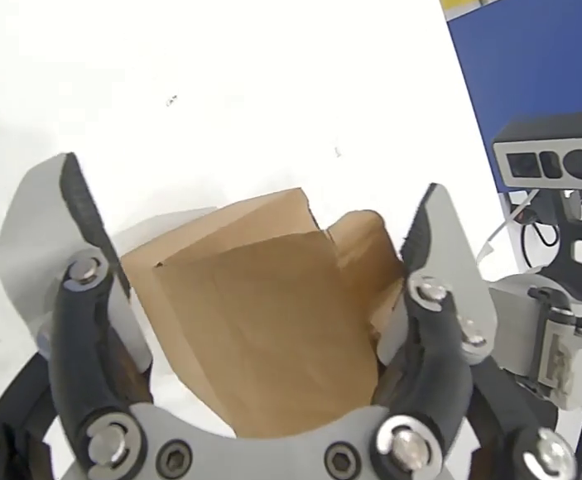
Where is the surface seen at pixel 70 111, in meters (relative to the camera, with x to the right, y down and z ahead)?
(-0.119, -0.069, 0.197)

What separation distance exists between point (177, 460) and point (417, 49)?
19.34 inches

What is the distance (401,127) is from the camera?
0.420 metres

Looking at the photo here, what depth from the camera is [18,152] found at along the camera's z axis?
7.12 inches

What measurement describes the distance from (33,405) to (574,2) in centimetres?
147.9

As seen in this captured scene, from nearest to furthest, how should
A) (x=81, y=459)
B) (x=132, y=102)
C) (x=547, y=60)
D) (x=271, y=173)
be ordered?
(x=81, y=459) < (x=132, y=102) < (x=271, y=173) < (x=547, y=60)

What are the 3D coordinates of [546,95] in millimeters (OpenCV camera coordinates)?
(788, -441, 1208)

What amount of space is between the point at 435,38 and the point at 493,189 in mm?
229

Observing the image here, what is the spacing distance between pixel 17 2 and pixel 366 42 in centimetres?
30.9

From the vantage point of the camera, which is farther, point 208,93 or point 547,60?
point 547,60

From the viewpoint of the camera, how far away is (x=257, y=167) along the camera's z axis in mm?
287

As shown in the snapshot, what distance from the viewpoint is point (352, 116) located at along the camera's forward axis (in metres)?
0.364

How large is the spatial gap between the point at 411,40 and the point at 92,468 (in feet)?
1.613

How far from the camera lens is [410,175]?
42.8 centimetres

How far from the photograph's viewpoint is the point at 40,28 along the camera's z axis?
184 millimetres

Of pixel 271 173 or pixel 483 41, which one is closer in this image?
pixel 271 173

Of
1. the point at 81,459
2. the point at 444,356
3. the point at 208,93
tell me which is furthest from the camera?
the point at 208,93

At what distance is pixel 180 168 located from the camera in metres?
0.244

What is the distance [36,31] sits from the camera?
7.21 inches

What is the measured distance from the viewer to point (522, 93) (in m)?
1.245

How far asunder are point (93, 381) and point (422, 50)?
0.498 metres

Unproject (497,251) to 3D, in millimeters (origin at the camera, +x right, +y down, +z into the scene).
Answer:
(288, 15, 578)
